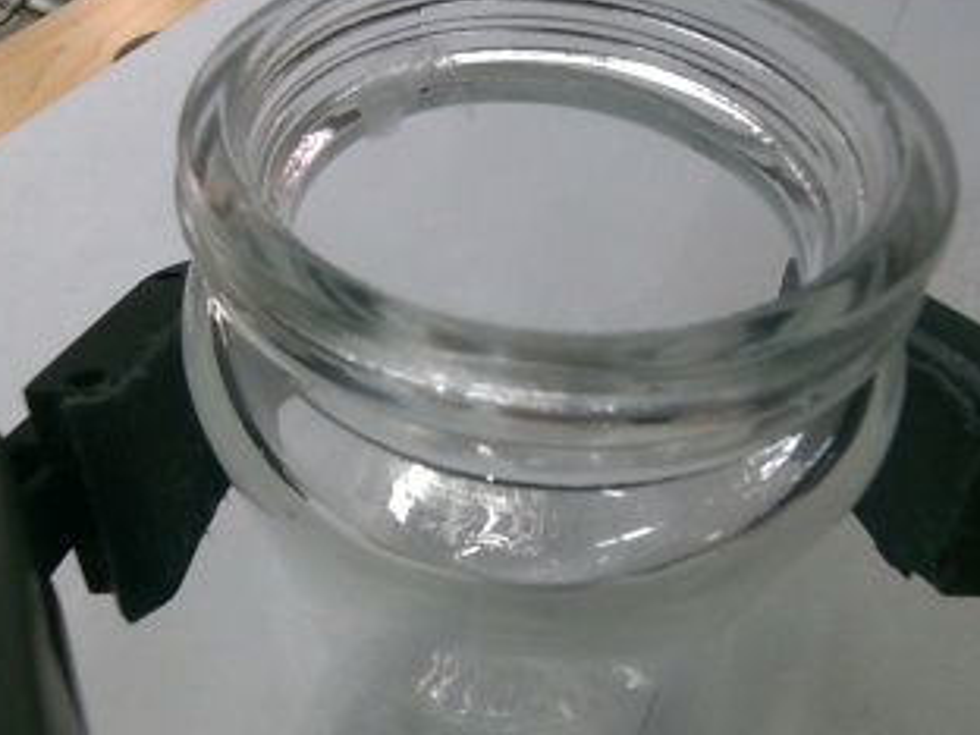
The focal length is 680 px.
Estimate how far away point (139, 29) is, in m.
0.38
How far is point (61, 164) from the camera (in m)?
0.27
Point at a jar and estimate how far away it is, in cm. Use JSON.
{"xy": [570, 202], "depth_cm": 24.3}
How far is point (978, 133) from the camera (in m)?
0.27
